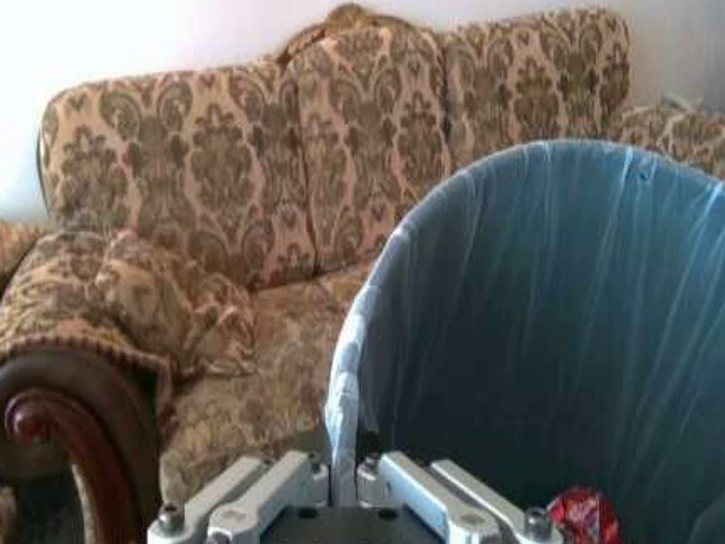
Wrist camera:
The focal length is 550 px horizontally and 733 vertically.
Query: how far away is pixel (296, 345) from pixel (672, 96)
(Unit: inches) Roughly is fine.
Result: Somewhere around 85 inches.
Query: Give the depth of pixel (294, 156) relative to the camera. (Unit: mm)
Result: About 1707 millimeters.
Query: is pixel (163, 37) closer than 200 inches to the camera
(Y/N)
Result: Y
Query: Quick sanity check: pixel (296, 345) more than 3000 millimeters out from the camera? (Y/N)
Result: N
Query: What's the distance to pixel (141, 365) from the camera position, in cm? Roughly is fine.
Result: Close to 111 centimeters.
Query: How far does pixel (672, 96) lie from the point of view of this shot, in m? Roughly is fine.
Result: 2.64 meters or so.
